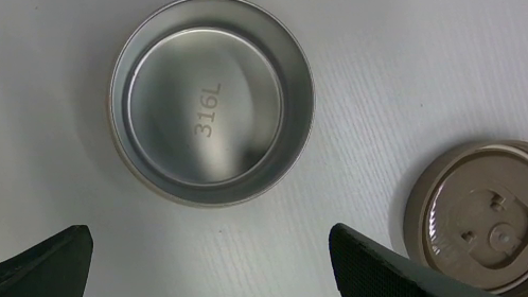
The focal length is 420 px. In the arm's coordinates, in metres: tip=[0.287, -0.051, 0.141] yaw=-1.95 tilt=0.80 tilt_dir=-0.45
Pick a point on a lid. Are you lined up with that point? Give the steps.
Lid: at (472, 203)
Going straight down, the gripper lands at: (197, 206)
Gap right in the image ~ 0.192 m
Gap up in the image ~ -0.005 m
Image right, in the arm's axes = (cos(yaw), sin(yaw)) = (cos(-1.95), sin(-1.95)) = (-0.370, -0.929)
Image up, in the arm's axes = (-sin(yaw), cos(yaw)) = (0.929, -0.370)
Move = gap right * image right + gap up * image up = 0.192 * (-0.370, -0.929) + (-0.005) * (0.929, -0.370) = (-0.076, -0.177) m
New position = tip + move = (0.287, -0.051) + (-0.076, -0.177) = (0.211, -0.228) m
Distance to move = sqrt((-0.076)**2 + (-0.177)**2) = 0.193 m
Lined up (within 0.02 m)? 0.193 >= 0.02, so no
